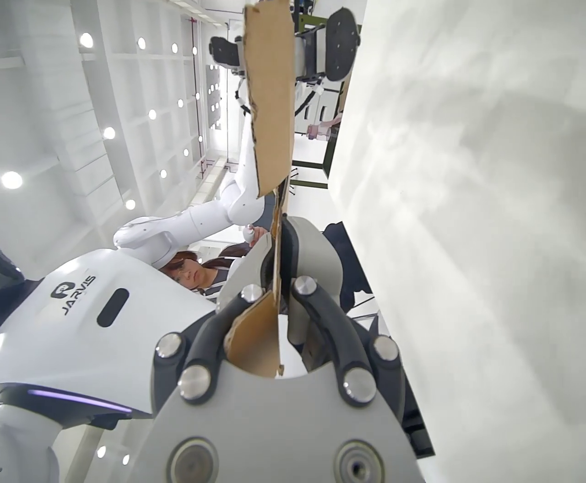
Give me the depth of point (98, 435). (in cm)
Answer: About 304 cm
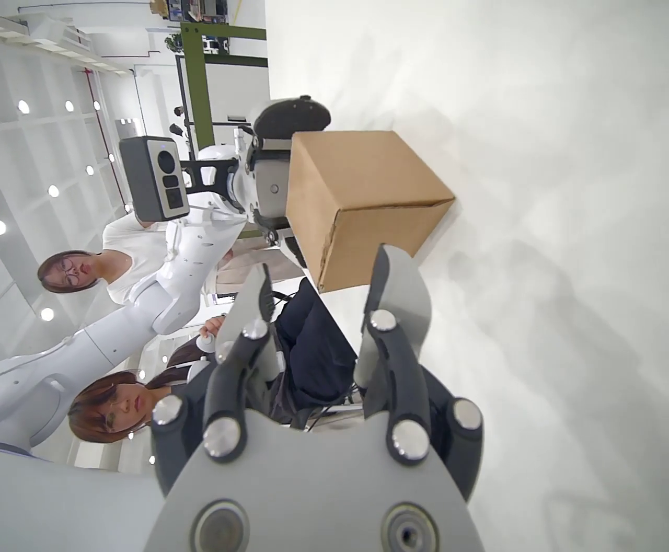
Give me the depth of point (438, 236). (in cm)
Answer: About 17 cm
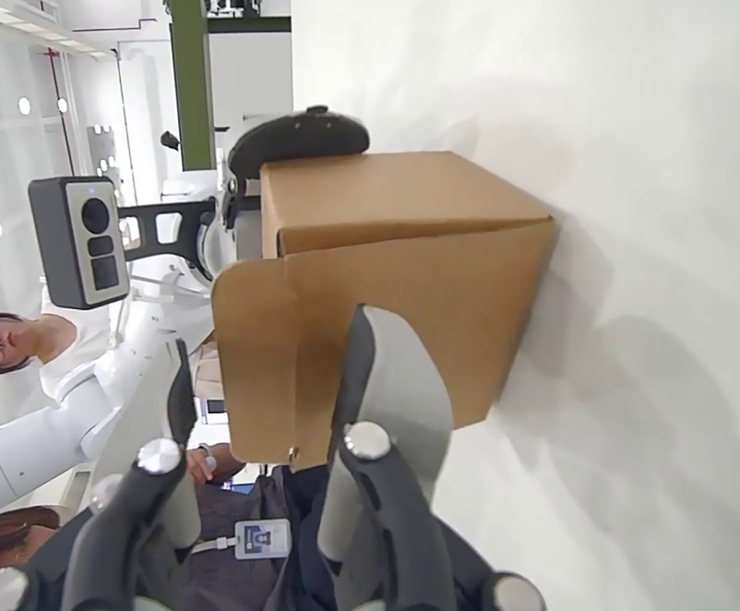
Give me the depth of point (178, 539). (in cm)
Answer: About 8 cm
